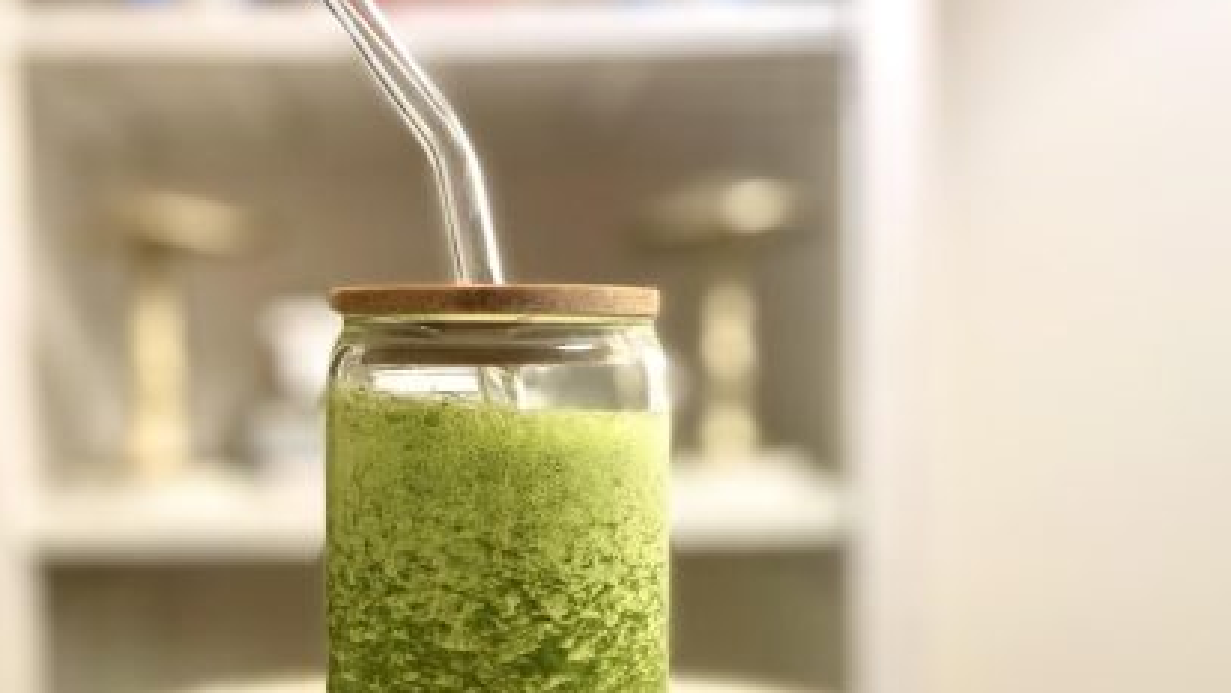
* **the cork lid located at (497, 300) depth value (millimeters):** 429
* **distance between the glass jar located at (494, 649) and the cork lid located at (497, 300) (millimeters):** 68
* **camera-to-glass jar distance (millimeters):** 440
